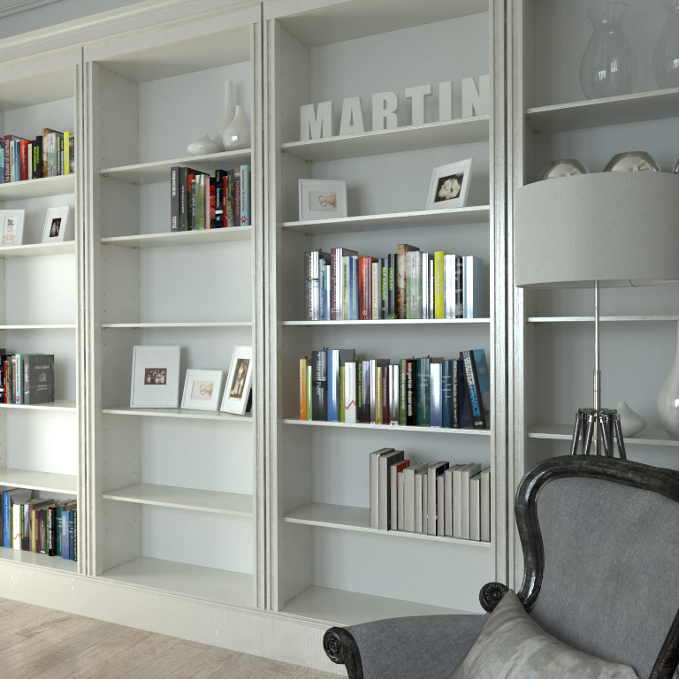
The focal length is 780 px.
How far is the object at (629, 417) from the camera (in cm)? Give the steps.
Endpoints: (622, 401), (632, 436)
Actual size ≈ 12.3 cm
Size in the image = √((632 - 622)² + (436 - 401)²) = 36 px
Depth = focal length · actual size / size in the image = 780 · 12.3 / 36 = 266.5 cm
